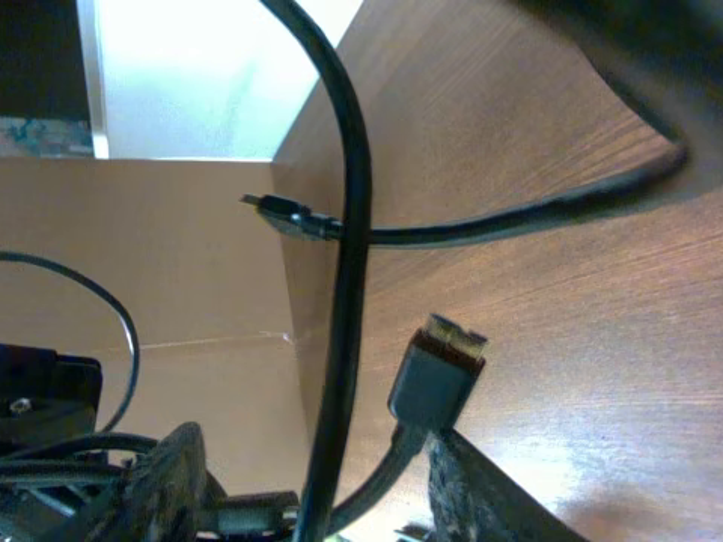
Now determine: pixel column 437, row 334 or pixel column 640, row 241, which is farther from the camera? Pixel column 640, row 241.
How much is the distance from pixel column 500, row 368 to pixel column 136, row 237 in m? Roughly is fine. 0.78 m.
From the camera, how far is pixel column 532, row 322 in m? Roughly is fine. 0.47 m.
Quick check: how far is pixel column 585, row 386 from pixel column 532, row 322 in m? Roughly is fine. 0.07 m.
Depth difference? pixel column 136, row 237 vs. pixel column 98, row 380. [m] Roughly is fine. 0.76 m.
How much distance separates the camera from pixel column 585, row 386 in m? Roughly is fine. 0.42 m.
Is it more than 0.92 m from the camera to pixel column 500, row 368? Nope.
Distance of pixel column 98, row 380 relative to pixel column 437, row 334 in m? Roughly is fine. 0.17 m.
